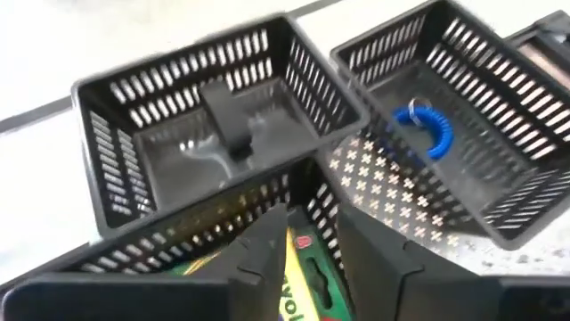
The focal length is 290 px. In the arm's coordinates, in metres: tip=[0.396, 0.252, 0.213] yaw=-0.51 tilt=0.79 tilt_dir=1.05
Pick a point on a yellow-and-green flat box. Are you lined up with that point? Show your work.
Yellow-and-green flat box: pixel (298, 285)
Spot straight below the gripper: (302, 247)
Error right in the picture ≈ -0.003 m
Error up in the picture ≈ -0.023 m
Picture right, in the arm's axes = (cos(yaw), sin(yaw)) = (cos(-0.51), sin(-0.51)) = (0.873, -0.488)
Picture up, in the arm's axes = (-sin(yaw), cos(yaw)) = (0.488, 0.873)
Move = error right × picture right + error up × picture up = -0.003 × (0.873, -0.488) + (-0.023) × (0.488, 0.873) = (-0.014, -0.019) m
Goal = tip + move = (0.396, 0.252) + (-0.014, -0.019) = (0.382, 0.233) m
Distance to move = √((-0.014)² + (-0.019)²) = 0.024 m
Lined up (within 0.02 m)? 0.024 ≥ 0.02, so no
